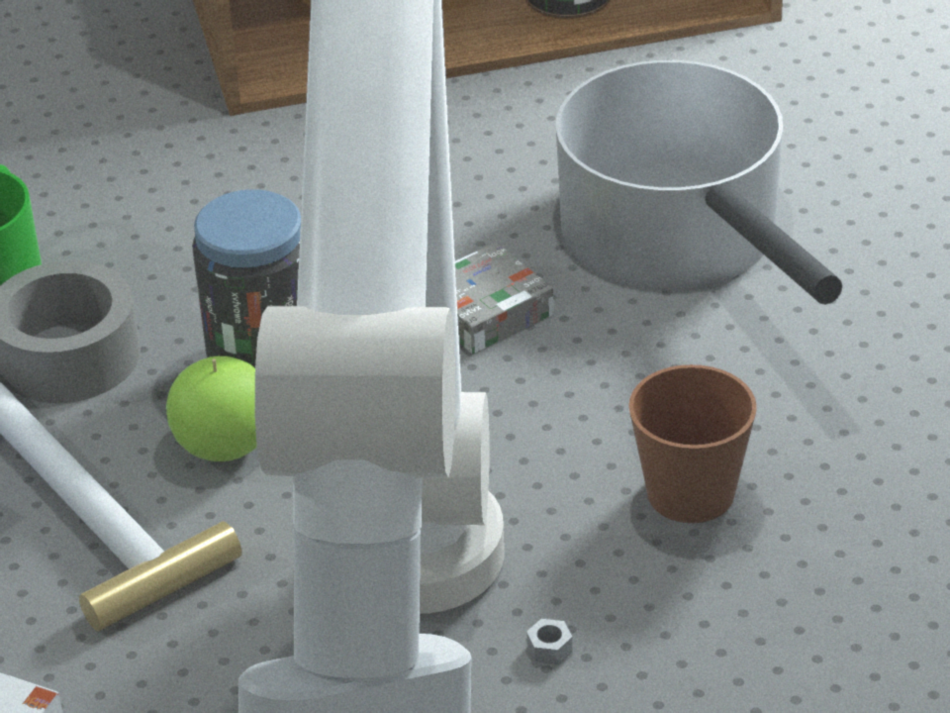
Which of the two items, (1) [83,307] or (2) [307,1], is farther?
(2) [307,1]

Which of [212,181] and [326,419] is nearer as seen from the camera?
[326,419]

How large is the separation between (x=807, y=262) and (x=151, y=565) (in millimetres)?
488

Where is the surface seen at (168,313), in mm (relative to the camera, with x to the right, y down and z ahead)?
(-230, -32, 2008)

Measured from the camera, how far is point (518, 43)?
225.5 centimetres

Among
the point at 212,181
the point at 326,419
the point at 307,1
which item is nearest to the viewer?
the point at 326,419

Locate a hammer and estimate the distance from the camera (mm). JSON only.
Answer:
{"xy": [114, 527], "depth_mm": 1795}

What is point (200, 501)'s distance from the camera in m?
1.85

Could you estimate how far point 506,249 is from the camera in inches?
80.86

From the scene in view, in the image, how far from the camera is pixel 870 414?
6.205 ft

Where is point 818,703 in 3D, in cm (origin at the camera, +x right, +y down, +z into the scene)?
(21.6, 21.8, 168.3)

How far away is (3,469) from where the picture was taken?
6.168 ft

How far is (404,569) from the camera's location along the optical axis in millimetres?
1355

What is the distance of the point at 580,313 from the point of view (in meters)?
1.99

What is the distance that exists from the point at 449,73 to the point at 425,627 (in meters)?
0.64

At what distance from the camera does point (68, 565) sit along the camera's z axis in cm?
180.3

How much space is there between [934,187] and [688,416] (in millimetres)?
378

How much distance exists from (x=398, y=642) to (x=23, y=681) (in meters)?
0.41
